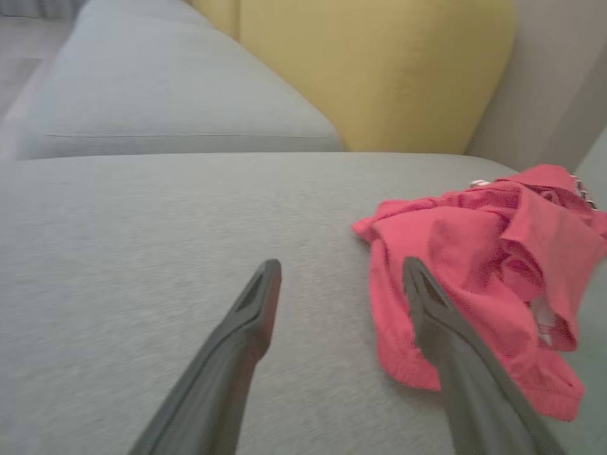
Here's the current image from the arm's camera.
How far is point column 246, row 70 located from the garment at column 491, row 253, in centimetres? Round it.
83 cm.

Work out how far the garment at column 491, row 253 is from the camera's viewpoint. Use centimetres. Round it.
18 cm.

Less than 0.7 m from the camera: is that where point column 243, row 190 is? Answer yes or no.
Yes.

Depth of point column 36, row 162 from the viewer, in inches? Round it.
14 in.

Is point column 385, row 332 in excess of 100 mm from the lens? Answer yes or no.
Yes.

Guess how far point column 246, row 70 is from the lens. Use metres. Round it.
0.84 m.

